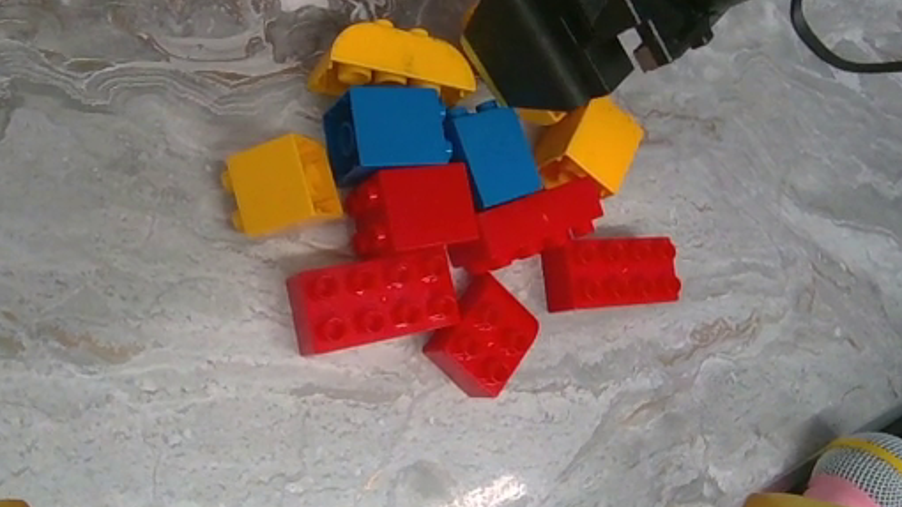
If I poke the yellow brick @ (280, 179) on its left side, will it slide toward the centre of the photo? yes
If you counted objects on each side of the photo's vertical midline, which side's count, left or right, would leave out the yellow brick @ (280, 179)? right
